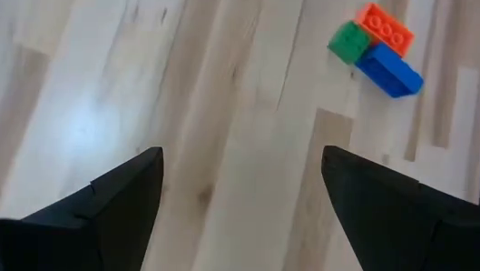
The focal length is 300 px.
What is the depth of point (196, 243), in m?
0.274
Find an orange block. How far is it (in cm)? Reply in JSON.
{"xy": [386, 30], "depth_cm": 32.3}
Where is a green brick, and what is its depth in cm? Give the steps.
Position in the image: (348, 45)
Edges: (336, 31), (362, 53)
Size in pixels = sqrt((362 - 336)^2 + (53 - 31)^2) = 34 px
Real size ≈ 3.5 cm
Distance = focal length * real size / size in pixels = 300 * 3.5 / 34 = 30.9 cm
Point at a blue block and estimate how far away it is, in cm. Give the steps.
Position in the image: (380, 63)
Edges: (367, 51), (412, 94)
Size in pixels = sqrt((412 - 367)^2 + (94 - 51)^2) = 62 px
Real size ≈ 6.6 cm
Distance = focal length * real size / size in pixels = 300 * 6.6 / 62 = 31.9 cm
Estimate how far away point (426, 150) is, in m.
0.339
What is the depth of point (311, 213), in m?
0.301
